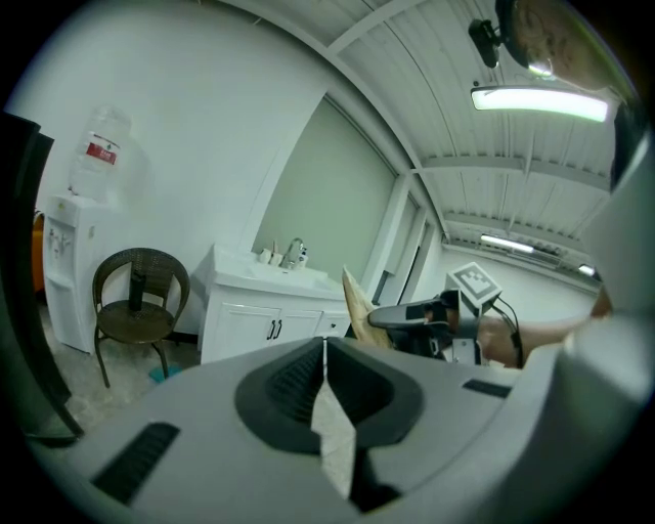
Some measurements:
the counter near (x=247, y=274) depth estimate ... 0.62 meters
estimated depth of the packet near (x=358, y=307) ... 0.23 meters
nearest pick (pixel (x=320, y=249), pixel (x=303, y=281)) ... pixel (x=303, y=281)
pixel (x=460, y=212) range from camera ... 2.84 meters
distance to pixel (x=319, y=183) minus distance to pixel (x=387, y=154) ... -0.45 meters
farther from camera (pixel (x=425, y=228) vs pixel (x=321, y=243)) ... pixel (x=425, y=228)
